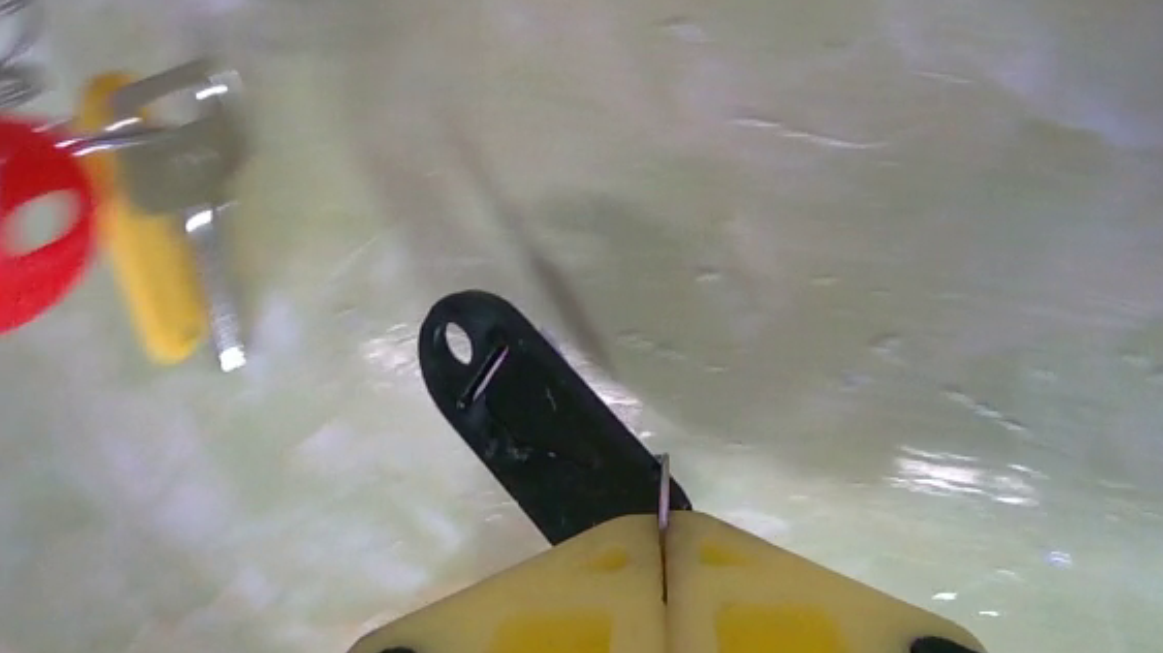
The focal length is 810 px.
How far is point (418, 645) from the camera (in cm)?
6.4
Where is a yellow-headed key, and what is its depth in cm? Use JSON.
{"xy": [153, 286], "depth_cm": 12.9}
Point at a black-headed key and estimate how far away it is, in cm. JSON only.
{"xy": [525, 410], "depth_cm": 11.2}
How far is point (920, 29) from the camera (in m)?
0.107
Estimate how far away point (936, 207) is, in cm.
11.1
